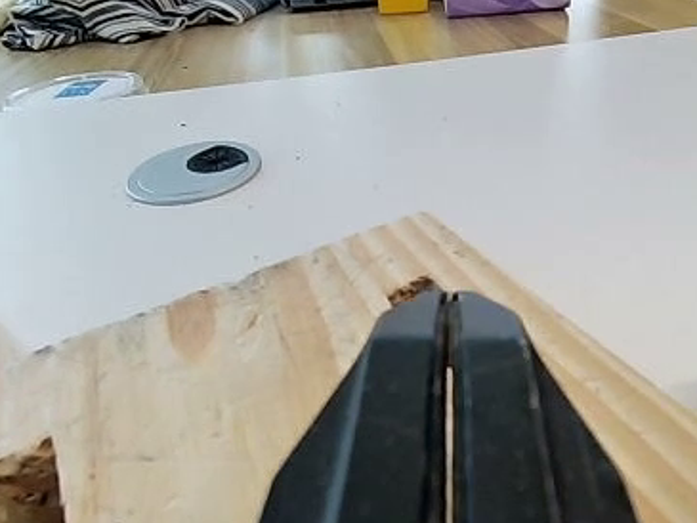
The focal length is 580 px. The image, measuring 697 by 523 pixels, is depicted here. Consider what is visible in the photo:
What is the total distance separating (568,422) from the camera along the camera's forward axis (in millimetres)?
63

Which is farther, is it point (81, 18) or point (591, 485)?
point (81, 18)

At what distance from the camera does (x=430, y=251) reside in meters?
0.159

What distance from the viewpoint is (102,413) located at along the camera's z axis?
0.412 feet

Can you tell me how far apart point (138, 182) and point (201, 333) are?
0.142 m

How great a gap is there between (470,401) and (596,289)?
12.2cm

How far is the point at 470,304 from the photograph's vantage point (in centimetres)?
8.8

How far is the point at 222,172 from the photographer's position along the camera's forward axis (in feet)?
0.872

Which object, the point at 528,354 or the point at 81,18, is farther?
the point at 81,18

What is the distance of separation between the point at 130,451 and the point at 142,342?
0.034 meters

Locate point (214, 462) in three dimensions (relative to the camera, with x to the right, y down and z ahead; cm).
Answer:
(-2.4, 3.7, 11.3)

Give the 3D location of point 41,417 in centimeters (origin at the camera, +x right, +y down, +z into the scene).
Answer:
(-6.9, 3.5, 14.4)

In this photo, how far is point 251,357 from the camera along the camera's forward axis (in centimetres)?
13.5

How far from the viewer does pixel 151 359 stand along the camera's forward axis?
5.52 inches

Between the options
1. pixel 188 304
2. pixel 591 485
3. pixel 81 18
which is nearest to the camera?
pixel 591 485

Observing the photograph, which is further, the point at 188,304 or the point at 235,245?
the point at 235,245

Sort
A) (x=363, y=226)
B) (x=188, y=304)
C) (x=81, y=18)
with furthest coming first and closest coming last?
(x=81, y=18)
(x=363, y=226)
(x=188, y=304)

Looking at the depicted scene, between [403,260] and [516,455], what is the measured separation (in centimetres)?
9.9

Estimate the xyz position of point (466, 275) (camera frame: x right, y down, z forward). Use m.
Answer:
(0.030, 0.004, 0.143)

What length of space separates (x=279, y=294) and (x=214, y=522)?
0.062 meters

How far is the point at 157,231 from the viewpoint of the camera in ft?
0.765

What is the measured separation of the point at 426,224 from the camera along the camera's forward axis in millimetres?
182
